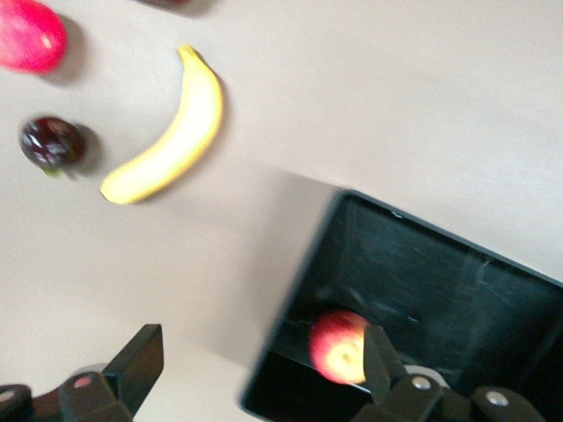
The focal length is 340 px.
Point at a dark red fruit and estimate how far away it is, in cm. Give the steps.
Location: (54, 144)
Opposite edges: (37, 164), (67, 122)
Apparent size = sqrt((67 - 37)^2 + (164 - 122)^2) = 52 px
True size ≈ 5.4 cm
Depth = focal length * true size / apparent size = 340 * 5.4 / 52 = 35.3 cm
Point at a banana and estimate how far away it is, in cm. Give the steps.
Location: (194, 127)
Opposite edges: (134, 201), (210, 68)
Apparent size = sqrt((210 - 134)^2 + (201 - 68)^2) = 153 px
True size ≈ 16.7 cm
Depth = focal length * true size / apparent size = 340 * 16.7 / 153 = 37.1 cm
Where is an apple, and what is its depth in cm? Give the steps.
Location: (337, 333)
Opposite edges: (335, 381), (339, 310)
Apparent size = sqrt((339 - 335)^2 + (381 - 310)^2) = 71 px
True size ≈ 7.3 cm
Depth = focal length * true size / apparent size = 340 * 7.3 / 71 = 35.0 cm
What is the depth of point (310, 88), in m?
0.36
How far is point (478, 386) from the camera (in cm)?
41.2
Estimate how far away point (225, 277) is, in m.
0.42
